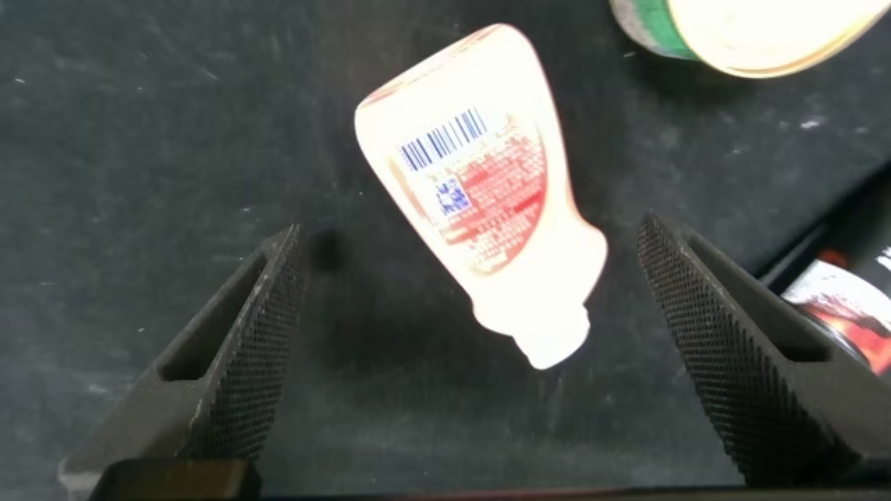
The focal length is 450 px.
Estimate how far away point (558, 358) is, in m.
0.166
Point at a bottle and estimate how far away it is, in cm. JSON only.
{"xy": [460, 134], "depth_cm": 11.2}
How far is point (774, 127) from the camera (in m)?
0.159
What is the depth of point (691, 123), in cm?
15.4
